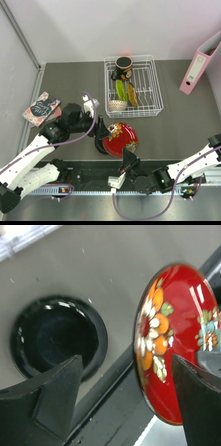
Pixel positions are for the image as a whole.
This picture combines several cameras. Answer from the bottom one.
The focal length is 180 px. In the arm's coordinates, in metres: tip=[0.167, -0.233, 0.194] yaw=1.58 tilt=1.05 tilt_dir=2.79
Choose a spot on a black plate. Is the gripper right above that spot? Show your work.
Black plate: pixel (58, 336)
Where the gripper would land: (126, 358)
Gap right in the picture ≈ -0.021 m
Gap up in the picture ≈ 0.030 m
Picture right, in the arm's axes = (cos(yaw), sin(yaw)) = (cos(1.58), sin(1.58)) = (-0.009, 1.000)
Picture up, in the arm's axes = (-sin(yaw), cos(yaw)) = (-1.000, -0.009)
Move = gap right · picture right + gap up · picture up = -0.021 · (-0.009, 1.000) + 0.030 · (-1.000, -0.009) = (-0.030, -0.021) m
Target = tip + move = (0.167, -0.233) + (-0.030, -0.021) = (0.137, -0.254) m
Distance to move = √((-0.030)² + (-0.021)²) = 0.037 m
Lined up (within 0.02 m)? 0.037 ≥ 0.02, so no
